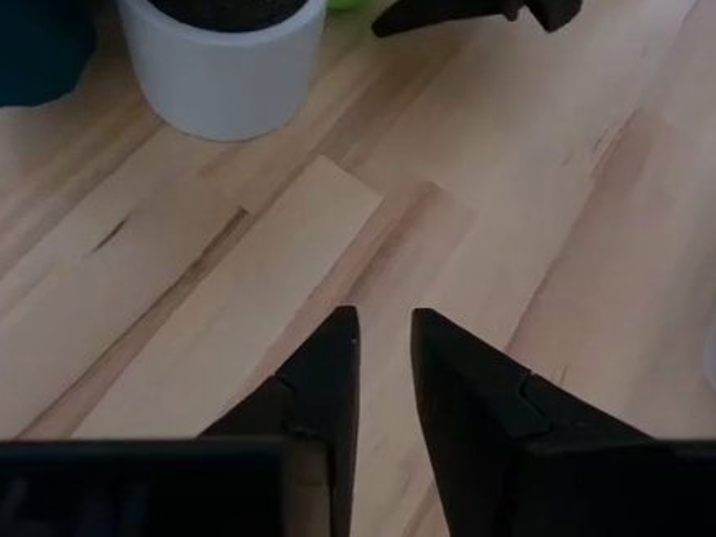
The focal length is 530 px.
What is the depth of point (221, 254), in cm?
25.5
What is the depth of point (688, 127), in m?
0.338
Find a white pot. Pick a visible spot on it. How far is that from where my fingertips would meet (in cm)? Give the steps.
Where the fingertips would meet: at (387, 339), depth ~ 11.0 cm
White pot: at (223, 78), depth ~ 22.8 cm
Ahead = object depth - fingertip depth = 22.8 - 11.0 = 11.8 cm
Right of the fingertips ~ -5.9 cm
Down from the fingertips ~ -9.1 cm
Distance = sqrt(ahead**2 + right**2 + down**2) = sqrt(11.8**2 + (-5.9)**2 + (-9.1)**2) = 16.0 cm
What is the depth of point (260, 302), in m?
0.251
